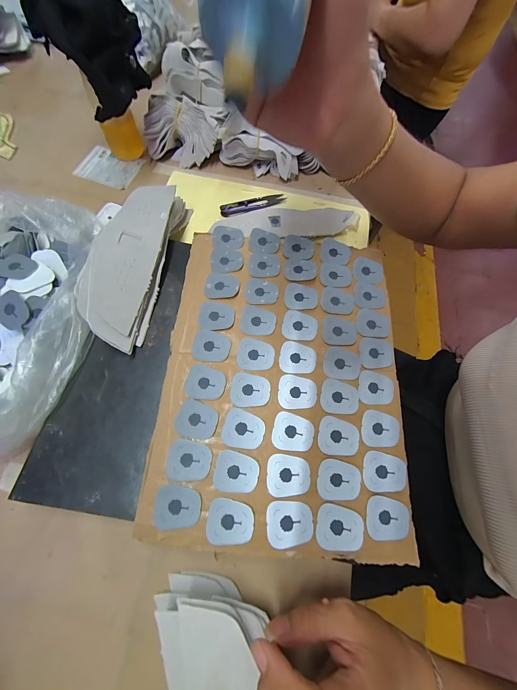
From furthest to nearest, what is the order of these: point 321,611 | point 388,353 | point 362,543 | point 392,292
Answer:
point 392,292 → point 388,353 → point 362,543 → point 321,611

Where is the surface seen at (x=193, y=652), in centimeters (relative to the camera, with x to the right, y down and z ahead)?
(-4.6, 21.5, 17.5)

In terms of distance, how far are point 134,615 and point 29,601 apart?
0.288 feet

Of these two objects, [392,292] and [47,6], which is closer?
[47,6]

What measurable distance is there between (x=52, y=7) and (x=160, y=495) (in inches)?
19.10

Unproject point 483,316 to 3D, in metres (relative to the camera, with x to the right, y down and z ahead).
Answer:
(1.111, -0.142, 1.229)

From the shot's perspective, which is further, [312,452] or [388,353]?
[388,353]

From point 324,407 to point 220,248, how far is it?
0.731 ft

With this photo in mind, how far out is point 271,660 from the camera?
0.467 feet

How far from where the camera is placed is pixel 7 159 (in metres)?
0.388

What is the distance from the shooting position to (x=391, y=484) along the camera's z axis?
0.228 m

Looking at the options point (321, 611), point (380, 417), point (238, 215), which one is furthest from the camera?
point (238, 215)

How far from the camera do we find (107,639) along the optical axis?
20.2cm

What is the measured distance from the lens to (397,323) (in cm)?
122.6

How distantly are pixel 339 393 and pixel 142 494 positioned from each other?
20.6 cm

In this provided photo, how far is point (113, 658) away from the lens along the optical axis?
0.198 m

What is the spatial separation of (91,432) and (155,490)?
3.26 inches

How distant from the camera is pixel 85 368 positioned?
25.4 cm

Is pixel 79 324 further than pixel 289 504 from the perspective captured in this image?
Yes

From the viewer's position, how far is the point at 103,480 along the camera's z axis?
0.729 ft

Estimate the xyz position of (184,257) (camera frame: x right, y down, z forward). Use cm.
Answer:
(-9.2, -10.8, 31.0)

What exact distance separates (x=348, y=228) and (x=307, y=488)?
34.5 centimetres

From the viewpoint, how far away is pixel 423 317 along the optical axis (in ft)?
3.992
